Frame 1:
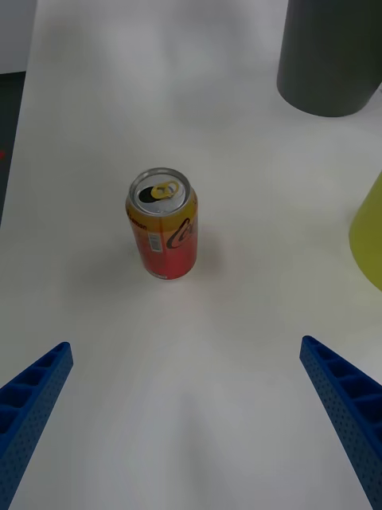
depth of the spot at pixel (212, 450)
0.285 metres
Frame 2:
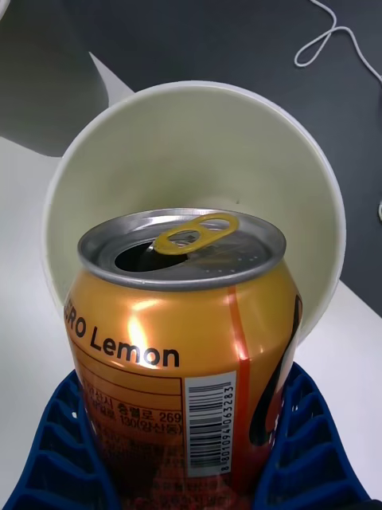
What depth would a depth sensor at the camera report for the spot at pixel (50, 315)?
0.481 metres
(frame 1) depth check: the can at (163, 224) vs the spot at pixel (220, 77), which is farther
the spot at pixel (220, 77)
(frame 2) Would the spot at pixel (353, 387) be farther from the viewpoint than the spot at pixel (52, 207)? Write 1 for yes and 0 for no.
1
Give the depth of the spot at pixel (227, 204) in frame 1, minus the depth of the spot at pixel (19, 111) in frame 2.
0.074 metres
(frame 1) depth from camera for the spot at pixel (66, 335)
0.330 metres
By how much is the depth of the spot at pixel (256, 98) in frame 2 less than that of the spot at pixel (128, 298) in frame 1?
0.148 metres
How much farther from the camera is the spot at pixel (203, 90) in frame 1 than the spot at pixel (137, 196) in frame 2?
0.213 metres
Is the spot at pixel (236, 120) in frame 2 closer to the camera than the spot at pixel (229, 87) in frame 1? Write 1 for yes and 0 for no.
1
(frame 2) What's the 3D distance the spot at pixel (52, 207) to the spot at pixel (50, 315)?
0.300 metres
